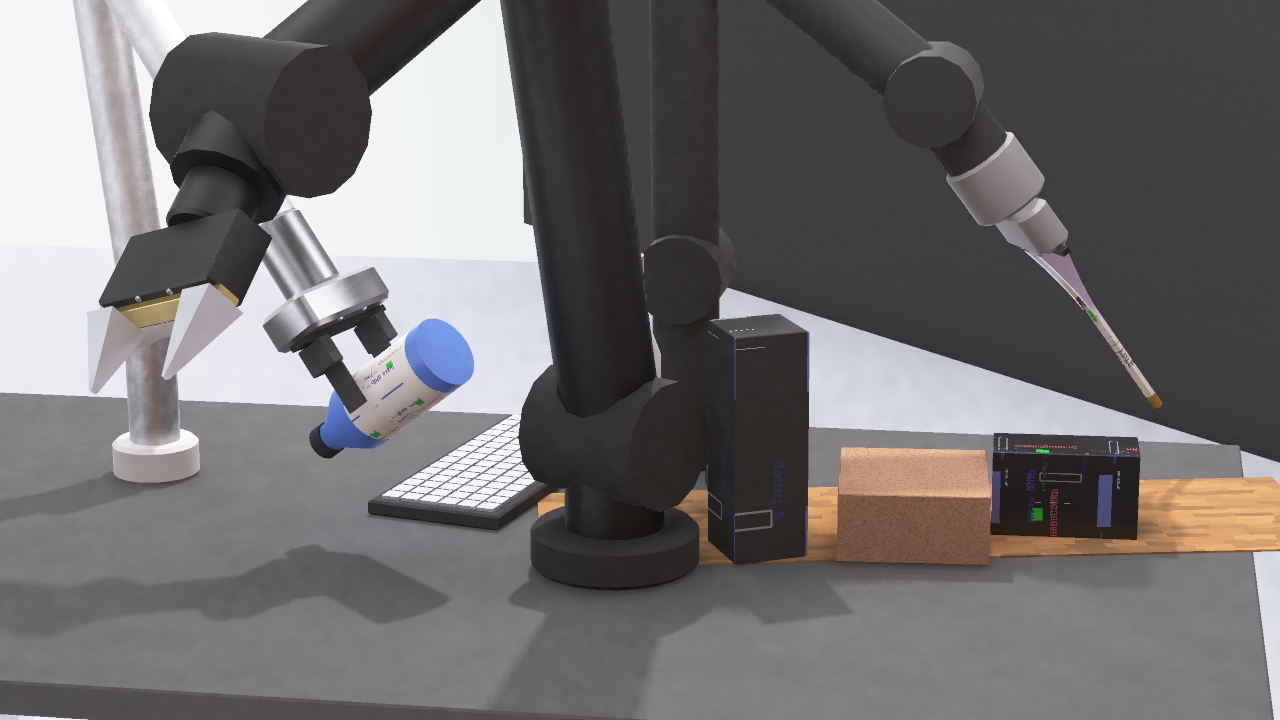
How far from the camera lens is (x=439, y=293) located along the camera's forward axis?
22.757 feet

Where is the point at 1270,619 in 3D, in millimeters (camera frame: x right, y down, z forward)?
(1063, 438, 4647)

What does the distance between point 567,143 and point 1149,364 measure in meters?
3.765

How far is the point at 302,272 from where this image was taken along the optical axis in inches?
92.78

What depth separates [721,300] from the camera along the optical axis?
6.846 metres

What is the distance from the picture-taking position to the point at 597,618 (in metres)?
2.231

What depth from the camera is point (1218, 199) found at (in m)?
5.533

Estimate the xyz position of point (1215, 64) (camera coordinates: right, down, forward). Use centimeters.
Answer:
(114.5, -58.8, 548.3)

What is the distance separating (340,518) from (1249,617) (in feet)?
2.650

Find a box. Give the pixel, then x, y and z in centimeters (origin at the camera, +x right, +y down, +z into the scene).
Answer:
(1065, 486), at (37.1, 11.0, 240.1)

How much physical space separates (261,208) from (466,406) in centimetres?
396.0

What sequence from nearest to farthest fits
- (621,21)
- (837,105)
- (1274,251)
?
(1274,251) → (837,105) → (621,21)

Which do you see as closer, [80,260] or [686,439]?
[686,439]

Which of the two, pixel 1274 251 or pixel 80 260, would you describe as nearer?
pixel 1274 251

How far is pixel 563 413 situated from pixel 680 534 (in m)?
0.144

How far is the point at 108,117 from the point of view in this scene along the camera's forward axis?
2.527m

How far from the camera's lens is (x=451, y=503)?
246.9cm

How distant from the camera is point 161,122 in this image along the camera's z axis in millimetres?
2001
